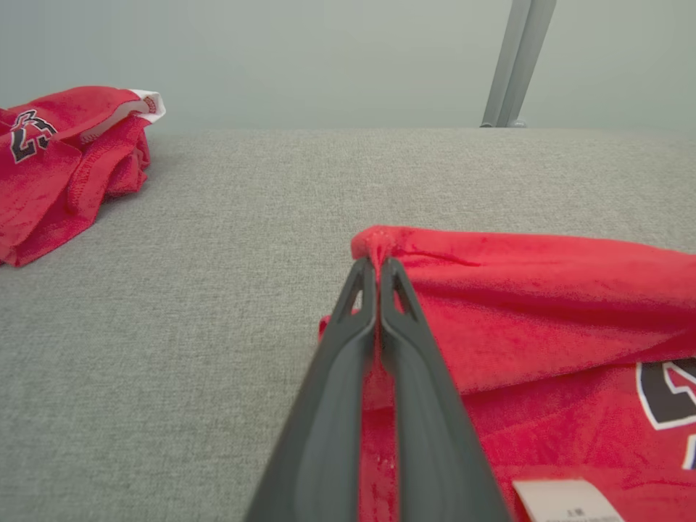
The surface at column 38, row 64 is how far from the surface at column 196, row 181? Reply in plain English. They're about 0.524 m apart.
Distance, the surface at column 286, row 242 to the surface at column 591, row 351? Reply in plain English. About 0.169 m.
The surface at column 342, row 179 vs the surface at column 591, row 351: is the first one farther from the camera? yes
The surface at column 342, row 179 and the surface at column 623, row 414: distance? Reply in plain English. Roughly 0.217 m in a straight line.
